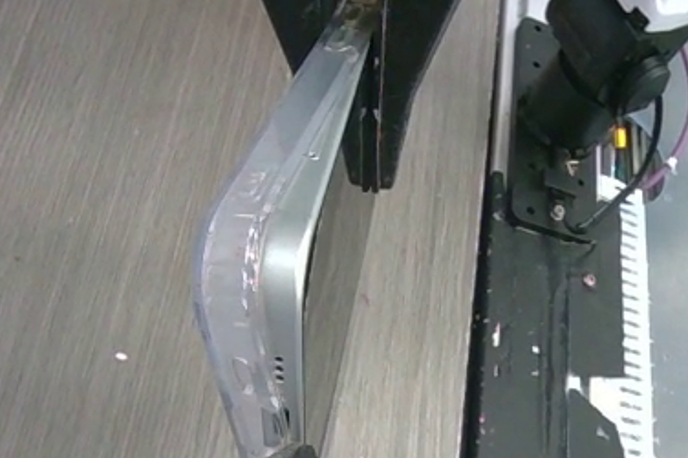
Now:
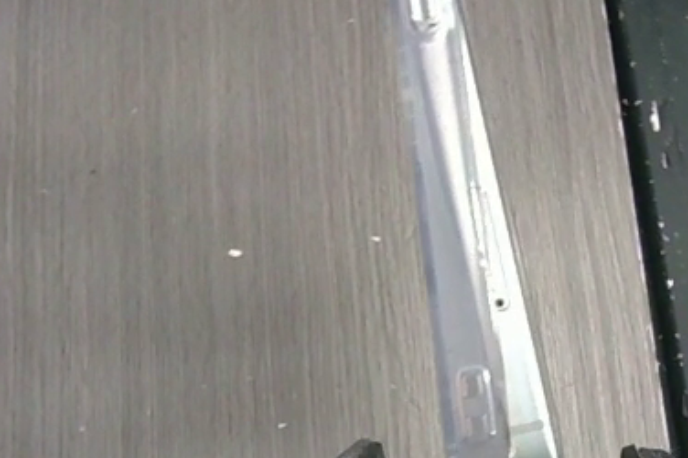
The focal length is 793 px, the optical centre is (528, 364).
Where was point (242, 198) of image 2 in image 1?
[141, 313]
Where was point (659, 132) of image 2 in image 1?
[497, 348]
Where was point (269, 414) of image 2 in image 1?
out of view
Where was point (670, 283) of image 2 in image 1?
out of view
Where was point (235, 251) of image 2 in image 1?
[121, 355]
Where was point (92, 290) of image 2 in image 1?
out of view
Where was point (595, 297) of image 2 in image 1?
out of view
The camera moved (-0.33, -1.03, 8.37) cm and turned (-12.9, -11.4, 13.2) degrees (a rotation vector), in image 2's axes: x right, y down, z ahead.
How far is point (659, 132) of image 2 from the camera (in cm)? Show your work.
In image 1: (497, 348)
Lens distortion: small
Corrected for the turn = (497, 348) rotated by (12.9, 11.4, -13.2) degrees = (632, 154)
Shift in x = 632 − 659 = -27 px
Pixels from centre = 632 − 528 = 104 px
Depth = (focal length × move right − pixels from centre × move ahead) ÷ shift = (793 × (-0.33) − 104 × 8.37) ÷ (-27) = (-261.69 − 870.48) ÷ (-27) = -1132.17 ÷ (-27) = 41.9 cm
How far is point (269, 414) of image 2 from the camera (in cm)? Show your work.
In image 1: out of view, so can't triangulate
Estimated depth ≈ 33.7 cm
